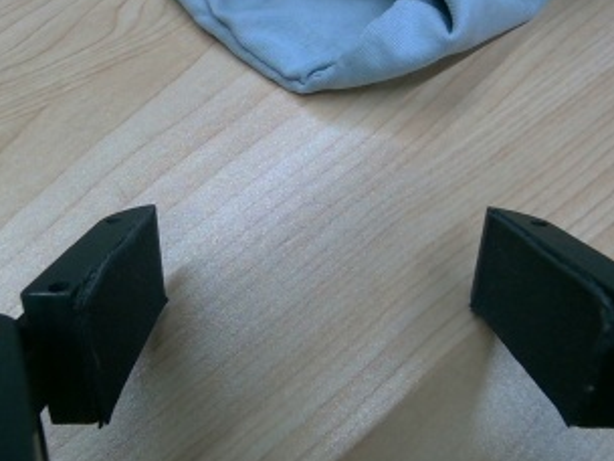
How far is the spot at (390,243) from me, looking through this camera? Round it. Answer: roughly 11 cm
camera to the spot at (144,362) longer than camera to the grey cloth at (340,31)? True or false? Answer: false
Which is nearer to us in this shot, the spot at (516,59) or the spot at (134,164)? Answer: the spot at (134,164)
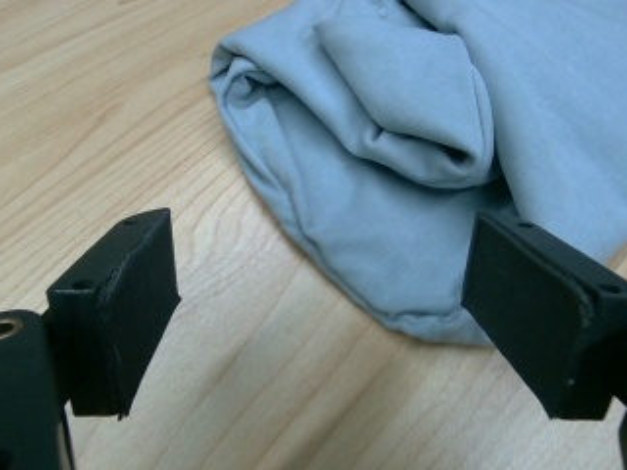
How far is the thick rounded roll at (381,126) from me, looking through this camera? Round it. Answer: roughly 14 cm
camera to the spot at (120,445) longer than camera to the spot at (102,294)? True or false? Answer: true
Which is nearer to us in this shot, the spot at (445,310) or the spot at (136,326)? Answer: the spot at (136,326)
